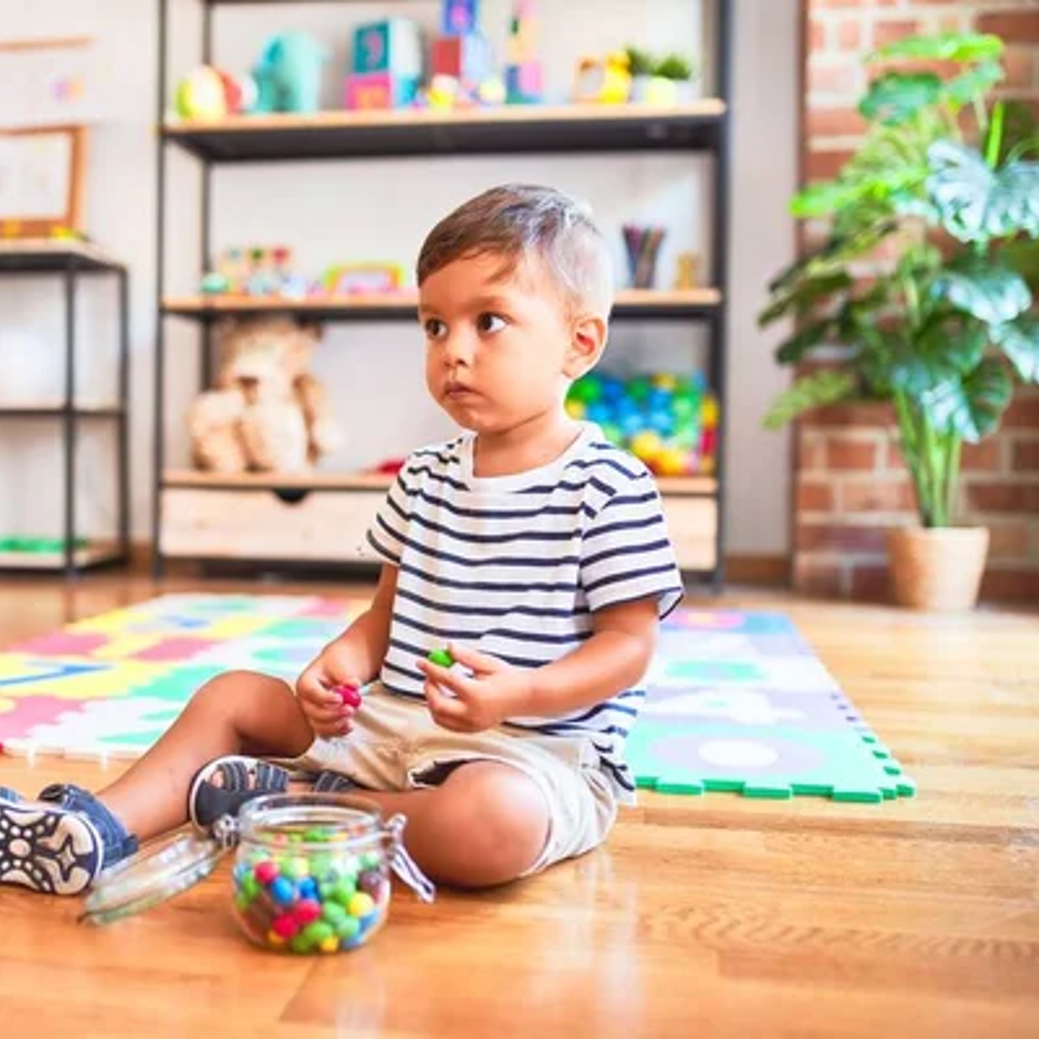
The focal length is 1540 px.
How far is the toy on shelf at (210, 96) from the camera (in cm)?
332.8
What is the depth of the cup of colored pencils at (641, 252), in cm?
323.4
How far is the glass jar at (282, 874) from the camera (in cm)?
93.4
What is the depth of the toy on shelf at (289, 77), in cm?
339.1
